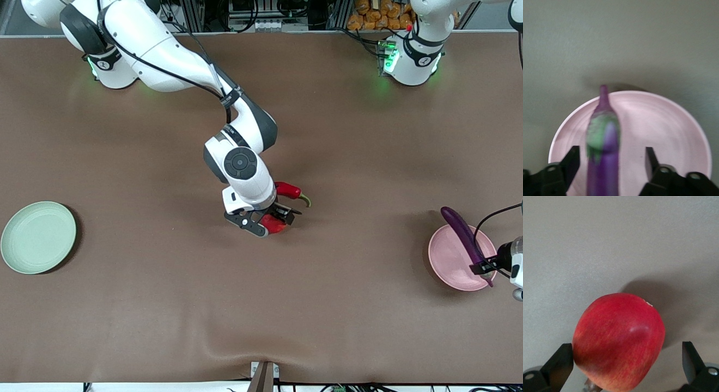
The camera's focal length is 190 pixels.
As viewed from the wrist camera, by how much is the apple at <617, 339> above or below the gripper's line?
1: down: 22 mm 2: up: 22 mm
-> 2: up: 22 mm
Determine the left-right offset of the apple at <617, 339> from the fingertips. Report lengths in mm.
-> left: 5 mm
